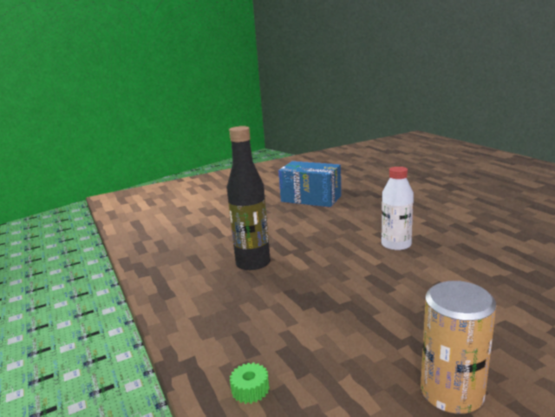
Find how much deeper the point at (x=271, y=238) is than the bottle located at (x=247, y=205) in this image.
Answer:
Around 5.9 inches
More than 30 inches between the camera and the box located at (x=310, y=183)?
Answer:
Yes
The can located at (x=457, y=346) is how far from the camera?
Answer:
Around 16.9 inches
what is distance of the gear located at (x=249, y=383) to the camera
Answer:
Around 19.9 inches
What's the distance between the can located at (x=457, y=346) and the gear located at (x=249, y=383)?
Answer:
Around 8.7 inches
